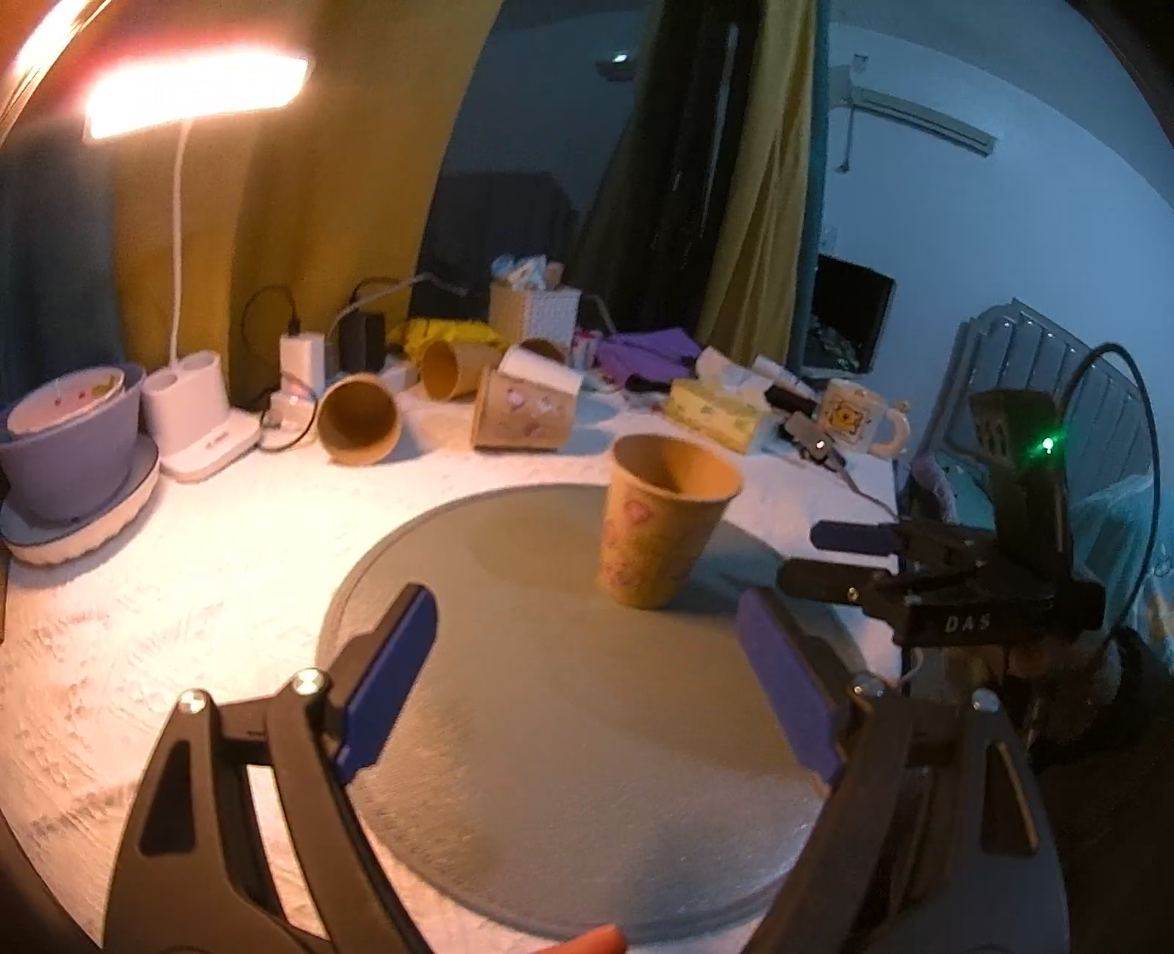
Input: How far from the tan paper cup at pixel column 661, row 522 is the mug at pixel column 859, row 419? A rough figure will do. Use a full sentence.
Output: The distance separating the mug and the tan paper cup is roughly 488mm.
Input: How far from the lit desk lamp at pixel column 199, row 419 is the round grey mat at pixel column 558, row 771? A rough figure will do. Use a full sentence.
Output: The distance separating the round grey mat and the lit desk lamp is roughly 388mm.
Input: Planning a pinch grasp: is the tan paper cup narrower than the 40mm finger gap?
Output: no
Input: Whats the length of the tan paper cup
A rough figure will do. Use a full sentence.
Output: The length of the tan paper cup is about 100mm.
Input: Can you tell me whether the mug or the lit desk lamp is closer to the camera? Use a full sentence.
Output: The mug and the lit desk lamp differ in depth, and the closer of them is the lit desk lamp.
